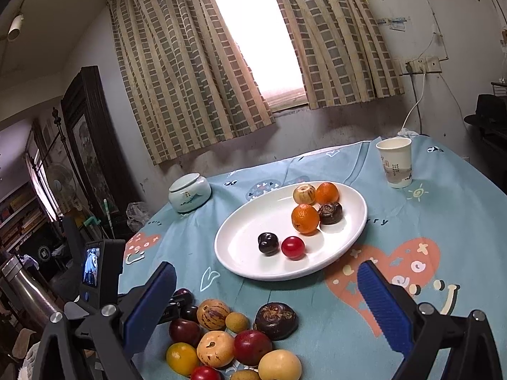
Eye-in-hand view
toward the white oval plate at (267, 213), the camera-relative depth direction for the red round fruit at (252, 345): farther
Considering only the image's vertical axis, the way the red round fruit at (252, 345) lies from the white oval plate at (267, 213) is down.
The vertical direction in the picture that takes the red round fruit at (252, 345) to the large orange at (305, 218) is up.
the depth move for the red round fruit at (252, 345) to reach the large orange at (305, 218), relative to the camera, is farther
